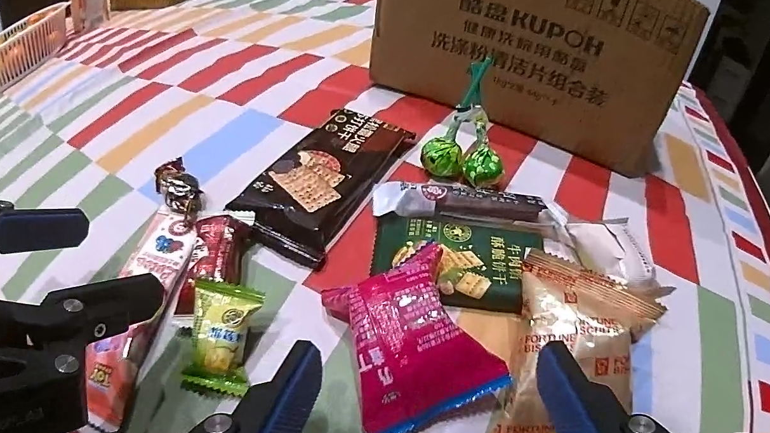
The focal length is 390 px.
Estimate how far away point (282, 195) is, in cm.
18.9
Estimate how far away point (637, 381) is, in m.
0.161
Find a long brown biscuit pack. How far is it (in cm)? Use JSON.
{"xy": [322, 184], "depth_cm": 19.8}
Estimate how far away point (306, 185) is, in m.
0.195
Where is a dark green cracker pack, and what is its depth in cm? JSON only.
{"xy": [455, 254], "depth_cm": 18.6}
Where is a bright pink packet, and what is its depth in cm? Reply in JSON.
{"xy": [414, 343], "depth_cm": 13.2}
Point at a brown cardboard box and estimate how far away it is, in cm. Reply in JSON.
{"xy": [537, 38], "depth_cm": 23.5}
